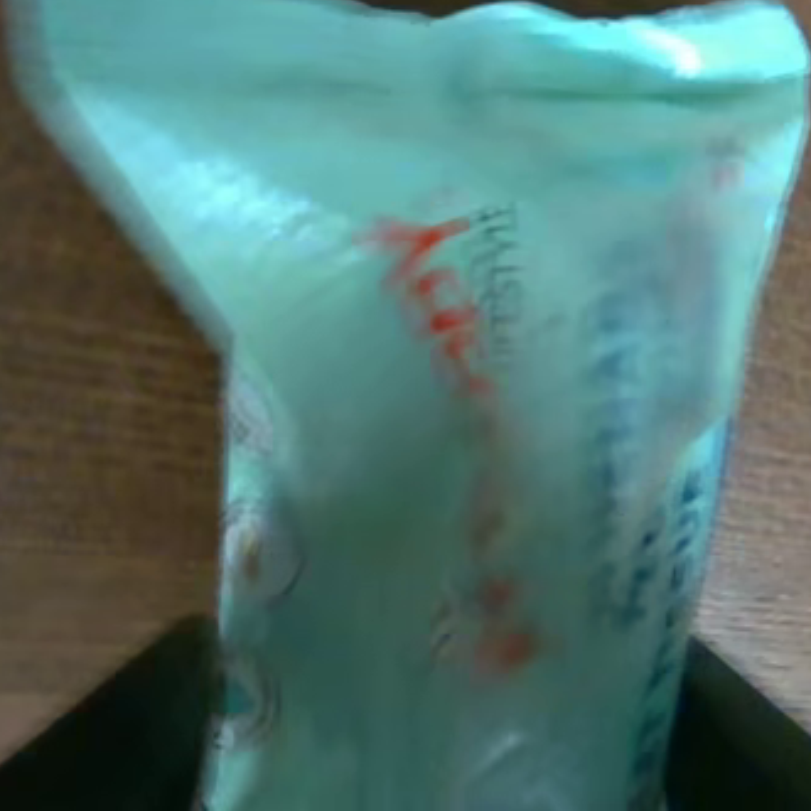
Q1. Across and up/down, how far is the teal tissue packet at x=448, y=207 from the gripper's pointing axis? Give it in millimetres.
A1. 3 mm to the right and 50 mm up

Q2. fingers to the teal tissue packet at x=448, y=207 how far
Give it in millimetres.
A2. 53 mm

